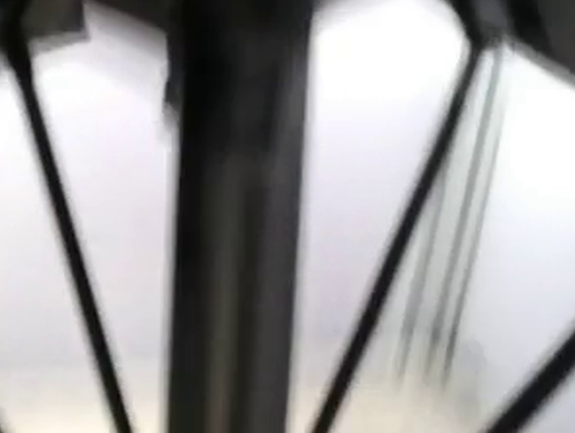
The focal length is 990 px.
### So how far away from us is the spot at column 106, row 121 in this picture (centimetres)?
67.5 cm.

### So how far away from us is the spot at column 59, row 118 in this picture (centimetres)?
65.8 cm.

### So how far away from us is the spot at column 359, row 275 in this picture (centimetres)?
83.6 cm.

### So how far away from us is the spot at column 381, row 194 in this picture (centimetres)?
81.5 cm.

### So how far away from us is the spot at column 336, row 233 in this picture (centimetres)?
81.0 cm.

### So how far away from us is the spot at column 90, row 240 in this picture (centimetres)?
70.6 cm.

